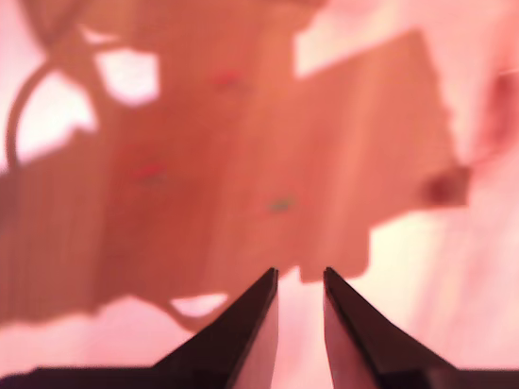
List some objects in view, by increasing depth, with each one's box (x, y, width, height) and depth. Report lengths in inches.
small red object: [214, 71, 27, 15], 6.2 in
small green object: [271, 198, 22, 14], 6.8 in

